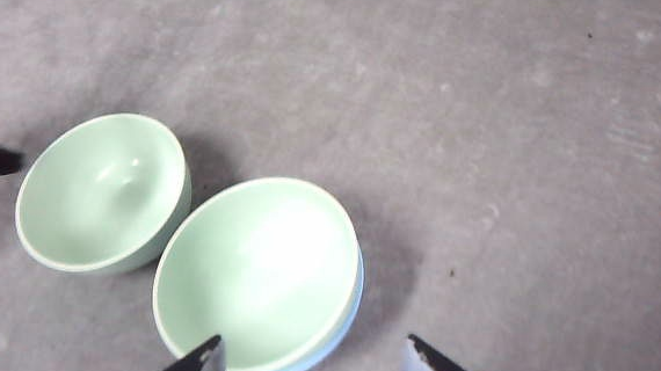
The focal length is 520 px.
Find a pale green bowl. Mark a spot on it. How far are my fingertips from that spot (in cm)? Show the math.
Where the fingertips would meet: pixel (314, 348), depth ≈ 13.4 cm
Pale green bowl: pixel (103, 197), depth ≈ 45.1 cm
Ahead = object depth − fingertip depth = 45.1 − 13.4 = 31.7 cm
Right of the fingertips ≈ -18.2 cm
Down from the fingertips ≈ -6.9 cm
Distance = √(ahead² + right² + down²) = √(31.7² + (-18.2)² + (-6.9)²) = 37.2 cm
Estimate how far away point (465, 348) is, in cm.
34.4
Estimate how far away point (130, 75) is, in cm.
51.8
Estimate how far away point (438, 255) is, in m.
0.374
